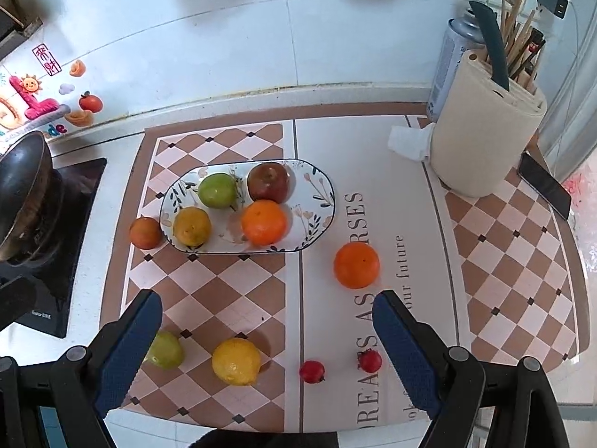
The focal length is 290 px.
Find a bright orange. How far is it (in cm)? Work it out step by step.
Position in the image: (355, 265)
Endpoints: (356, 241), (356, 289)
Size in the image = 289 − 241 = 48 px
True size ≈ 6.2 cm
Distance = focal length × true size ÷ size in the image = 290 × 6.2 ÷ 48 = 37.5 cm
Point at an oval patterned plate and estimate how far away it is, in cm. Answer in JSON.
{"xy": [315, 200], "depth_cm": 44.1}
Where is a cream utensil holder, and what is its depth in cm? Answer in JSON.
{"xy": [484, 139], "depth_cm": 30.5}
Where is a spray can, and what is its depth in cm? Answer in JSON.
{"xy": [448, 67], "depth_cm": 36.9}
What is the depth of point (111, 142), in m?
0.614
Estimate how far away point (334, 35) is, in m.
0.414
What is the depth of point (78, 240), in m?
0.494
